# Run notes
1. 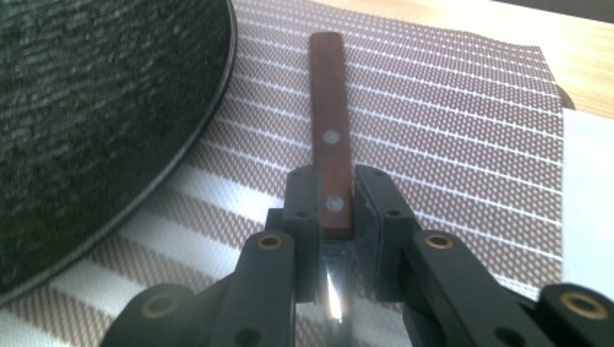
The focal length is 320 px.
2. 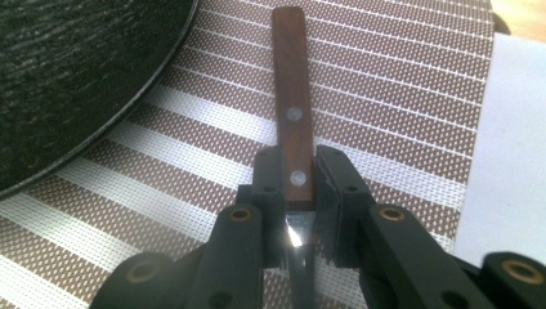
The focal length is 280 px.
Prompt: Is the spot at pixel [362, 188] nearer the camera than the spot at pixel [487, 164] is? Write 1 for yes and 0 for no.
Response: 1

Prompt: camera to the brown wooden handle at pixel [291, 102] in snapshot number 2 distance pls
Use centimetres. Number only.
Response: 10.2

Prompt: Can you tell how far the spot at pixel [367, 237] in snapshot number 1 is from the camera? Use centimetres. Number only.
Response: 7.8

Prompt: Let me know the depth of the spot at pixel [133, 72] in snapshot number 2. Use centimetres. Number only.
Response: 11.5

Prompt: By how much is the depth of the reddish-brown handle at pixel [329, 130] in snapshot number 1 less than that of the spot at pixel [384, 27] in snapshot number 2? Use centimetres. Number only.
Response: 3.6

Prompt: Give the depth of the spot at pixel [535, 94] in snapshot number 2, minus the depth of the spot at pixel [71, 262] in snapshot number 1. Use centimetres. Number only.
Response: 3.4

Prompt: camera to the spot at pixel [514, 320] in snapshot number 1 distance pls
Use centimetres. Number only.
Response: 4.7

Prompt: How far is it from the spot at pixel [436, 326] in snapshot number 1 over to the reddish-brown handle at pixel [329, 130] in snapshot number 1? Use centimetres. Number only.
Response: 6.1

